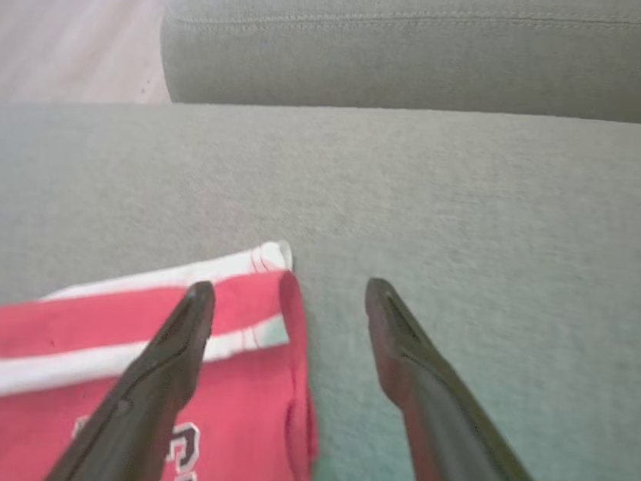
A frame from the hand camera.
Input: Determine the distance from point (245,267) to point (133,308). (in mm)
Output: 62 mm
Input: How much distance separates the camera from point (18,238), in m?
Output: 0.24 m
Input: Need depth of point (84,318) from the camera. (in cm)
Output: 19 cm
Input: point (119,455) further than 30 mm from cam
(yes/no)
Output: yes
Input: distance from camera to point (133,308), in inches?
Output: 7 in
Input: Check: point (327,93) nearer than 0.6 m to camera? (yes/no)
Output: yes
